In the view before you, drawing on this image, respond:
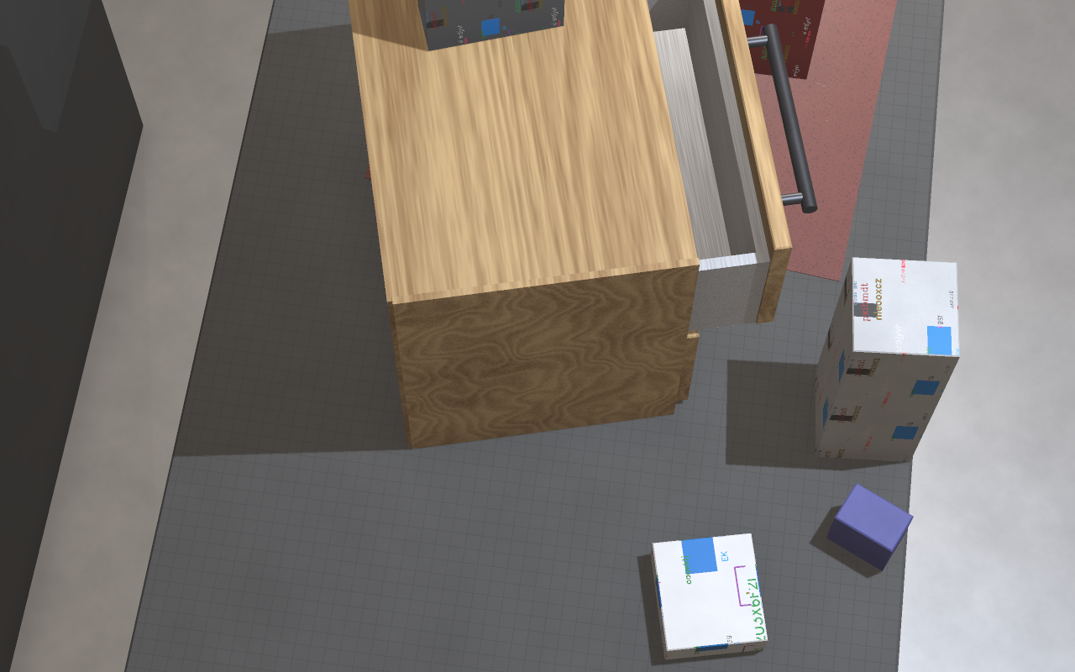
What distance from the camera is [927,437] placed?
233.8 centimetres

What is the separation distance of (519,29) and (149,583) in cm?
49.0

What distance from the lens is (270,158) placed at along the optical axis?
5.552 ft

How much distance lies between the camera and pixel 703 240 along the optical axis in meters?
1.51

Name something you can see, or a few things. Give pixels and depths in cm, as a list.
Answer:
- block (869,527): 151.9 cm

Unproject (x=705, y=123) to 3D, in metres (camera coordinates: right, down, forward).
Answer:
(0.123, -0.156, 1.548)

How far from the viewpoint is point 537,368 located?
4.867ft

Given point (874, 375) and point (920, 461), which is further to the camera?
point (920, 461)

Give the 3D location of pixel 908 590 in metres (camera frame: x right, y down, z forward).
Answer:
(0.399, 0.274, 2.266)

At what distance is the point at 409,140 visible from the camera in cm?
140.2

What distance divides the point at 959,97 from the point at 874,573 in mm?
1096

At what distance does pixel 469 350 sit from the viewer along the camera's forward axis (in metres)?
1.44

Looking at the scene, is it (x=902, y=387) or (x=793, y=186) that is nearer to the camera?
(x=902, y=387)

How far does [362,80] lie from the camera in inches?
55.95

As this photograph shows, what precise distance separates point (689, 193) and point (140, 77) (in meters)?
1.17

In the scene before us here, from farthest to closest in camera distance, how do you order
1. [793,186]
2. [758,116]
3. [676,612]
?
1. [793,186]
2. [676,612]
3. [758,116]

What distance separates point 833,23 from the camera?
5.728 ft

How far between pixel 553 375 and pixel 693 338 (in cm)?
10.3
